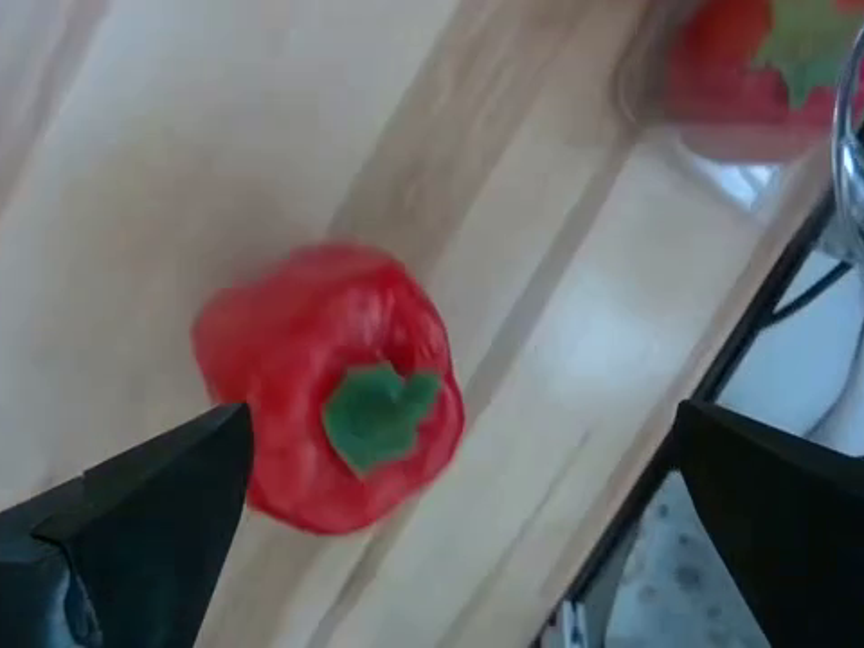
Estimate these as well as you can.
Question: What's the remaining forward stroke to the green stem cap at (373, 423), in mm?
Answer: Projected onto the approach axis, the distance from the fingertips to the green stem cap at (373, 423) comes to 37 mm.

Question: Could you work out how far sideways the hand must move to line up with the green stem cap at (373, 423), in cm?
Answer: Measured left/right from the fingertips, the green stem cap at (373, 423) sits 2.0 cm to the left.

